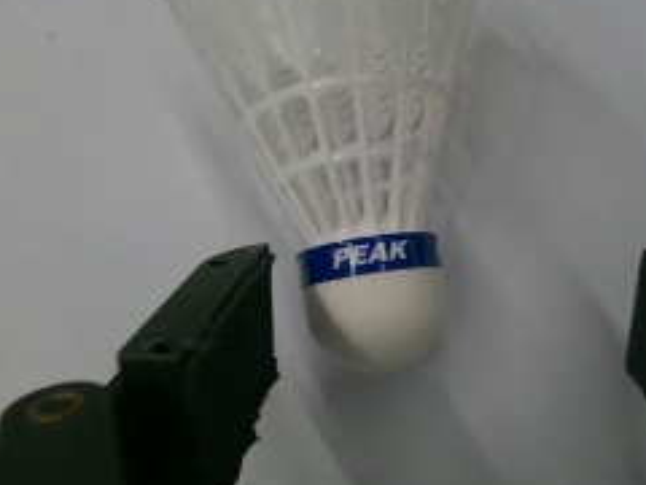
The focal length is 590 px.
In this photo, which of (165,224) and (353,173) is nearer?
(353,173)

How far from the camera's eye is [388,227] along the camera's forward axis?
0.325 feet

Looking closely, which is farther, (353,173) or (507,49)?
(507,49)

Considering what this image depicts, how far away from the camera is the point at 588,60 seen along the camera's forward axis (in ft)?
0.423

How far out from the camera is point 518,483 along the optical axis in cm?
9.8

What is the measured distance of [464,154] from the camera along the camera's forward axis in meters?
0.127

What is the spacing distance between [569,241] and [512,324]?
0.84 inches

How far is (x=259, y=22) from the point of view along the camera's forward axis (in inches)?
3.88

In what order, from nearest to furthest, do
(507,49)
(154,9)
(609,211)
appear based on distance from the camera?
(609,211)
(507,49)
(154,9)

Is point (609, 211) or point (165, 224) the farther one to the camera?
point (165, 224)

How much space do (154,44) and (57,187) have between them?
0.146 ft

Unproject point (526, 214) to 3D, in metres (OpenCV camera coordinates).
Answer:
(0.042, -0.006, 0.117)

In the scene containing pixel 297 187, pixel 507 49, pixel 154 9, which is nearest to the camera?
pixel 297 187

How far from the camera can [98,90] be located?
0.511 feet

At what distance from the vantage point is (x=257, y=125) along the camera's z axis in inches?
3.55

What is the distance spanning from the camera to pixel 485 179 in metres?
0.123

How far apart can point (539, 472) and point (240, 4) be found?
95mm

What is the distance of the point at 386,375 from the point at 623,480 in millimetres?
45

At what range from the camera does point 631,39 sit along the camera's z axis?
129mm

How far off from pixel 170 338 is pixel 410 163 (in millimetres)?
51

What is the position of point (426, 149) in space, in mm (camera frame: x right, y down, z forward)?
(18, -16, 99)

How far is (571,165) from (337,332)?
64 mm

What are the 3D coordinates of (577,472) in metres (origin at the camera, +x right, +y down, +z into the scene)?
(0.044, 0.040, 0.096)
